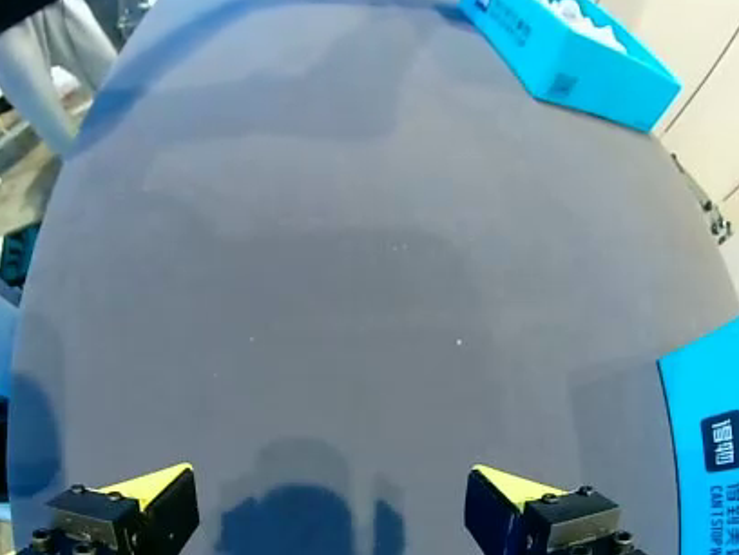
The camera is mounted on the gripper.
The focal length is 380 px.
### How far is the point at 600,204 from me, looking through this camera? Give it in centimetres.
Roughly 41.8 cm.

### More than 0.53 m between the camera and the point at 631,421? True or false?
False

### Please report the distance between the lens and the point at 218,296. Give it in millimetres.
287 mm, roughly.

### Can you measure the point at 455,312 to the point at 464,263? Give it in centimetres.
roughly 5.0 cm

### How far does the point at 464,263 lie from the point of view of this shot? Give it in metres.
It's 0.335 m away.

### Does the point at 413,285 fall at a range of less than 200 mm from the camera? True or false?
False

